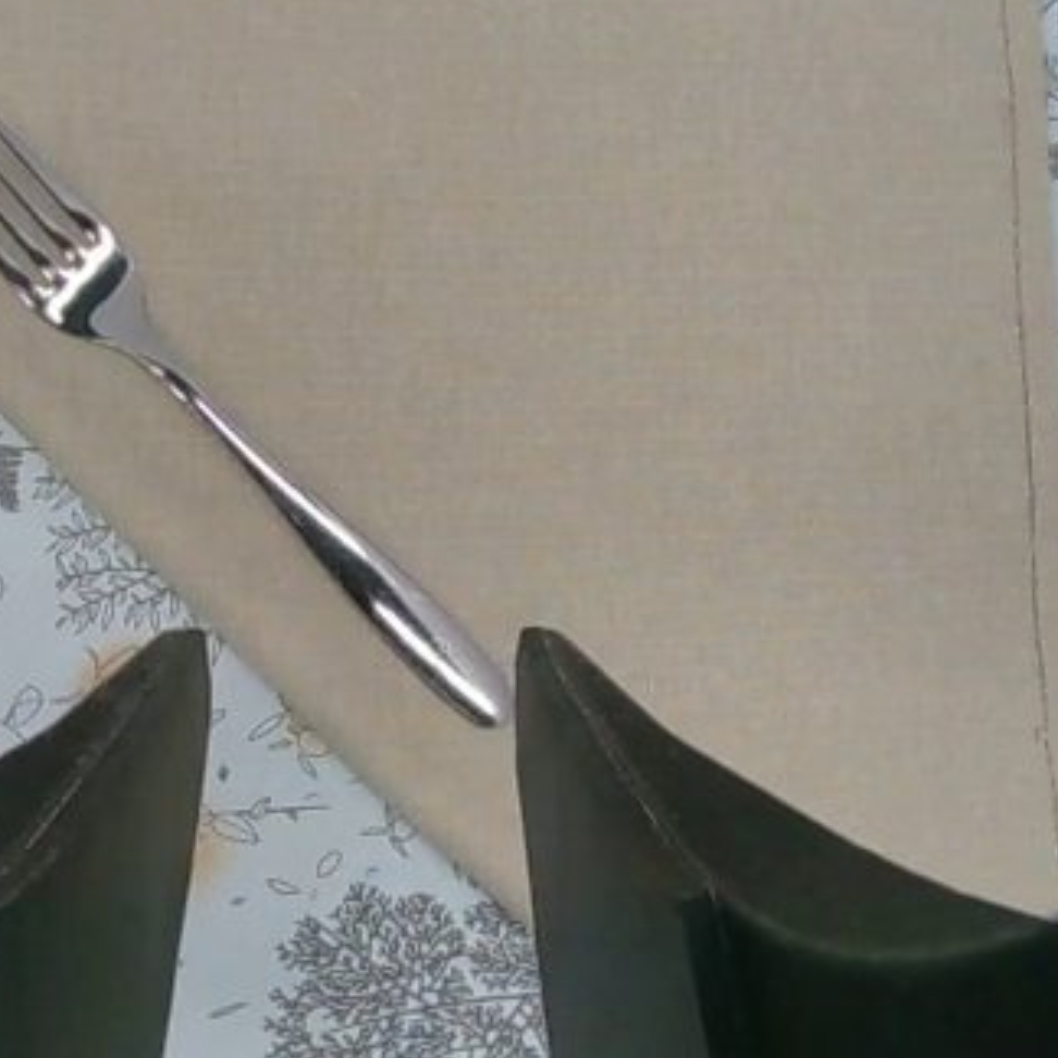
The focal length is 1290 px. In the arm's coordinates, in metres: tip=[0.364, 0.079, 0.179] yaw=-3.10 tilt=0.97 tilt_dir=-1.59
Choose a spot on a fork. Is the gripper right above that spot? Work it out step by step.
Fork: pixel (207, 419)
Where the gripper would land: (316, 638)
Gap right in the picture ≈ -0.027 m
Gap up in the picture ≈ 0.053 m
Picture right, in the arm's axes = (cos(yaw), sin(yaw)) = (cos(-3.10), sin(-3.10)) = (-0.999, -0.042)
Picture up, in the arm's axes = (-sin(yaw), cos(yaw)) = (0.042, -0.999)
Move = gap right × picture right + gap up × picture up = -0.027 × (-0.999, -0.042) + 0.053 × (0.042, -0.999) = (0.029, -0.052) m
Target = tip + move = (0.364, 0.079) + (0.029, -0.052) = (0.393, 0.027) m
Distance to move = √(0.029² + (-0.052)²) = 0.060 m
Lined up (within 0.02 m)? 0.060 ≥ 0.02, so no
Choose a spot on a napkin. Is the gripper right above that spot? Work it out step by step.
Napkin: pixel (631, 125)
Where the gripper would land: (316, 638)
Gap right in the picture ≈ 0.079 m
Gap up in the picture ≈ 0.130 m
Picture right, in the arm's axes = (cos(yaw), sin(yaw)) = (cos(-3.10), sin(-3.10)) = (-0.999, -0.042)
Picture up, in the arm's axes = (-sin(yaw), cos(yaw)) = (0.042, -0.999)
Move = gap right × picture right + gap up × picture up = 0.079 × (-0.999, -0.042) + 0.130 × (0.042, -0.999) = (-0.073, -0.133) m
Target = tip + move = (0.364, 0.079) + (-0.073, -0.133) = (0.291, -0.054) m
Distance to move = √((-0.073)² + (-0.133)²) = 0.152 m
Lined up (within 0.02 m)? 0.152 ≥ 0.02, so no
